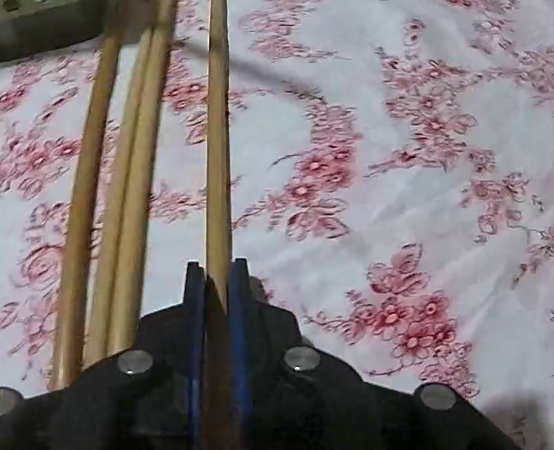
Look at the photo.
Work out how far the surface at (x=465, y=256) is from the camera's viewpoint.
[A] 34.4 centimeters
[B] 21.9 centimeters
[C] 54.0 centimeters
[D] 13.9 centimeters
D
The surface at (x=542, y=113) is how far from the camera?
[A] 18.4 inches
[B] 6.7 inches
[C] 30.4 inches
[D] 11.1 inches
B
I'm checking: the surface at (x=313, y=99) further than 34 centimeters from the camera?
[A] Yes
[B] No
B
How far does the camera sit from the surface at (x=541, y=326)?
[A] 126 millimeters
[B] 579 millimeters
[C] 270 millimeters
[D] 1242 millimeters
A
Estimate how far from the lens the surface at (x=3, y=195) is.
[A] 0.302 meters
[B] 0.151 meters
B
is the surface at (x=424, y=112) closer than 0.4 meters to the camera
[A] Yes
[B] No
A
